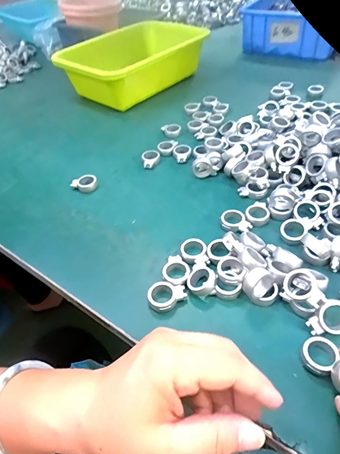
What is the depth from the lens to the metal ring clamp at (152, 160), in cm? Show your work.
Edge pixels: (151, 149), (151, 169)
Real size across the line of sight ~ 2.8 cm
Size in pixels = 169 - 149 = 20 px
Focal length ~ 310 px
Depth = focal length * real size / size in pixels = 310 * 2.8 / 20 = 43.4 cm
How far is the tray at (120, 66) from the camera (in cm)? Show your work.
Edge pixels: (70, 83), (209, 32)
Real size across the line of sight ~ 29.2 cm
Size in pixels = sqrt((209 - 70)**2 + (83 - 32)**2) = 148 px
Depth = focal length * real size / size in pixels = 310 * 29.2 / 148 = 61.2 cm
